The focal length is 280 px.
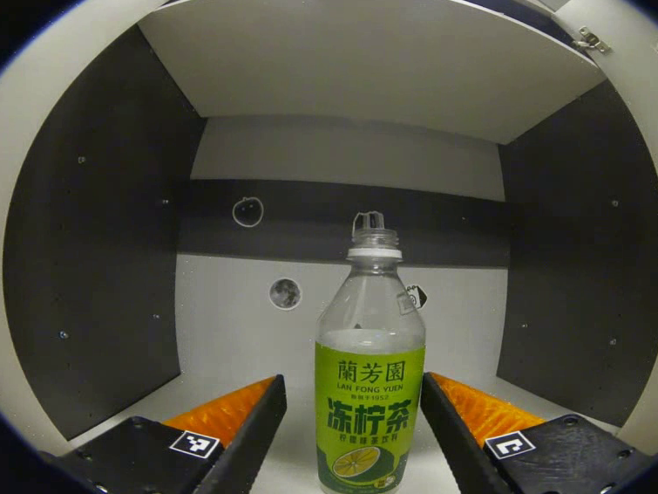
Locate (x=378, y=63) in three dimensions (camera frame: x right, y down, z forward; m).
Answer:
(0.045, -0.227, 0.242)

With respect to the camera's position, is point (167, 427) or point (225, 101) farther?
point (225, 101)

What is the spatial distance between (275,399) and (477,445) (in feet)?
0.347

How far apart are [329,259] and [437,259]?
0.482ft

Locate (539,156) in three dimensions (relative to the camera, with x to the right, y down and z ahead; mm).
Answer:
(280, -146, 287)

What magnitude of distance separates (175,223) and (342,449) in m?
0.340

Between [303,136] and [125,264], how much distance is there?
286mm

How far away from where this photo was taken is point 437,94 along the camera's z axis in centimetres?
28.4

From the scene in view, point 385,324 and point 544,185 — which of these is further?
point 544,185

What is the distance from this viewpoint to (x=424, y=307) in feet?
1.170

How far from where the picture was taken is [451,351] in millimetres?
356

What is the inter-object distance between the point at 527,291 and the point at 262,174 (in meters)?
0.402

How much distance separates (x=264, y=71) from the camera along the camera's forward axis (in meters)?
0.261

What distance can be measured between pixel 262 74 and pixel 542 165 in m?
0.378

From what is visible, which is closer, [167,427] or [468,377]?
[167,427]

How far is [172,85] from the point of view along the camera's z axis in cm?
24.2

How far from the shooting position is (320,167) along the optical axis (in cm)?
35.9

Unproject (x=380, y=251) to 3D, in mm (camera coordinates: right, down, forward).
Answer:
(26, 3, 144)

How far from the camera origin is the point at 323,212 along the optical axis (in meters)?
0.355

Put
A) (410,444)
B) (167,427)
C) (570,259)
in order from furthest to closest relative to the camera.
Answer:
1. (570,259)
2. (410,444)
3. (167,427)

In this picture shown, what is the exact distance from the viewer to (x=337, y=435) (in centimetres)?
11.8

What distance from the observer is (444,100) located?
295 mm

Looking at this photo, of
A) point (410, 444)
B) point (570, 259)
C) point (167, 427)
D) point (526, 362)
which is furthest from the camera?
point (526, 362)
